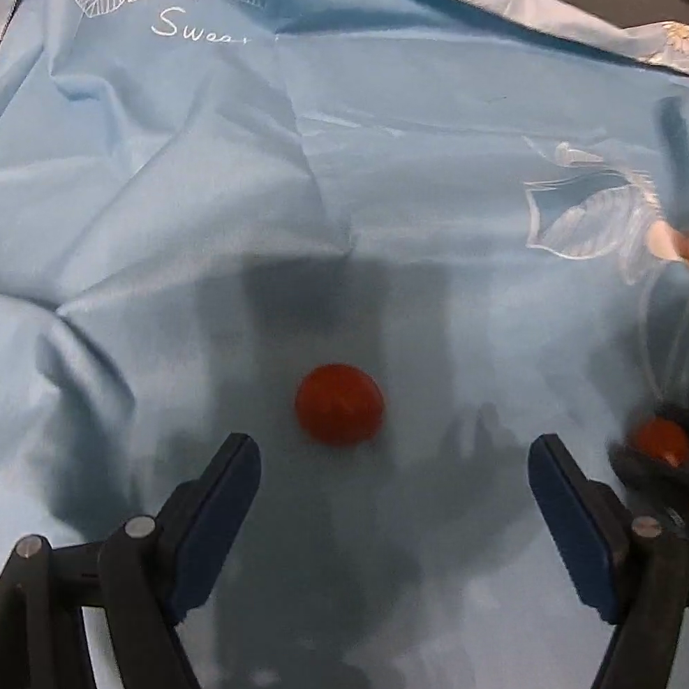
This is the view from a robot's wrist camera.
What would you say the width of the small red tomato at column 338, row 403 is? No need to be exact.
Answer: 1 inch
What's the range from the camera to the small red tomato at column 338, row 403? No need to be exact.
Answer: 5 inches
